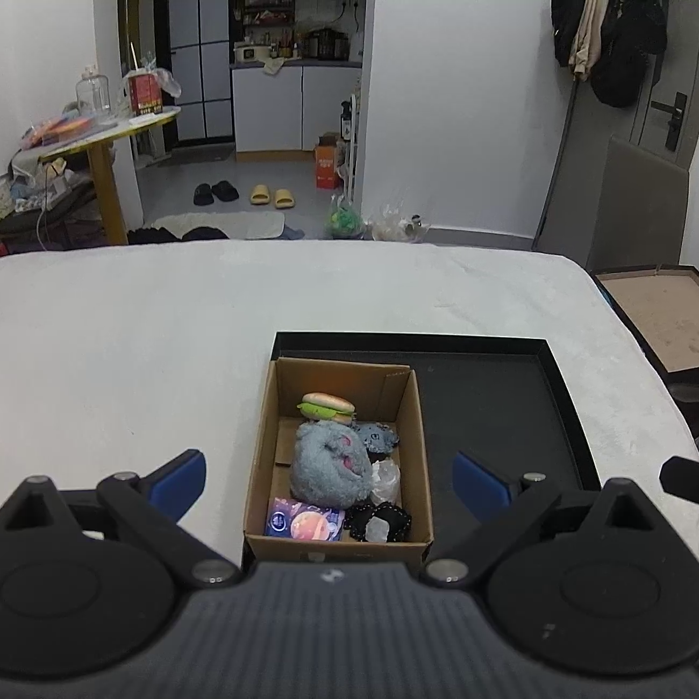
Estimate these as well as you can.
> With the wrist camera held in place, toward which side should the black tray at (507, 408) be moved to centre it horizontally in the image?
Left.
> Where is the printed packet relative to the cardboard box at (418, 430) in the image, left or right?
Left.
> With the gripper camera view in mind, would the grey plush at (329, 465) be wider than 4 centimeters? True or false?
True.
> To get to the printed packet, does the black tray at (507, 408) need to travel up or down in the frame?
Down.
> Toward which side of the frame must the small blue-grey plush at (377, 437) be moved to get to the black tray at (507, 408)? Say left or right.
Right.
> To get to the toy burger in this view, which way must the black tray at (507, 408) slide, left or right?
Left.
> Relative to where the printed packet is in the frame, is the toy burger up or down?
Up.
